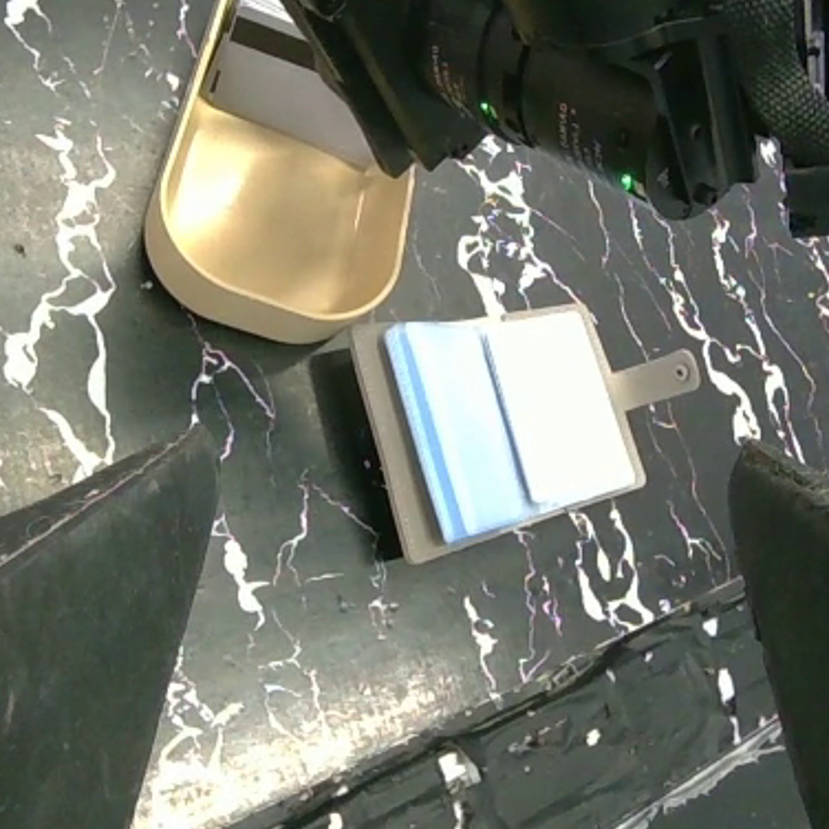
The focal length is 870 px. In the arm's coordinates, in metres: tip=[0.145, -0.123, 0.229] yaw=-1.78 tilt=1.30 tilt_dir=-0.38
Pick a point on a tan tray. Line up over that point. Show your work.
Tan tray: pixel (278, 241)
Spot straight below the gripper: (169, 582)
Error right in the picture ≈ 0.026 m
Error up in the picture ≈ 0.150 m
Picture right, in the arm's axes = (cos(yaw), sin(yaw)) = (cos(-1.78), sin(-1.78)) = (-0.208, -0.978)
Picture up, in the arm's axes = (-sin(yaw), cos(yaw)) = (0.978, -0.208)
Move = error right × picture right + error up × picture up = 0.026 × (-0.208, -0.978) + 0.150 × (0.978, -0.208) = (0.141, -0.057) m
New position = tip + move = (0.145, -0.123) + (0.141, -0.057) = (0.286, -0.180) m
Distance to move = √(0.141² + (-0.057)²) = 0.152 m
Already lined up (within 0.02 m)? 0.152 ≥ 0.02, so no
